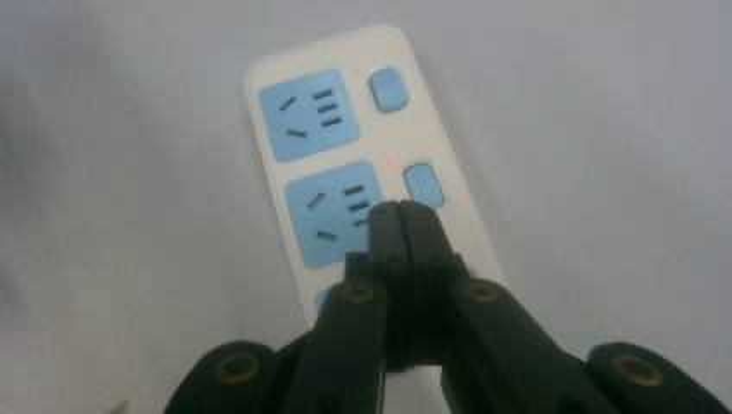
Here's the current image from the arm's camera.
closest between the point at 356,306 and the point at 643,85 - the point at 356,306
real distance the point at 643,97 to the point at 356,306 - 0.19 m
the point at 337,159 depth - 0.14 m
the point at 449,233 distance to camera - 0.14 m
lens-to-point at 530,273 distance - 0.16 m
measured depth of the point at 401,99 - 0.15 m
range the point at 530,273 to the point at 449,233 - 0.05 m
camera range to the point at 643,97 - 0.18 m
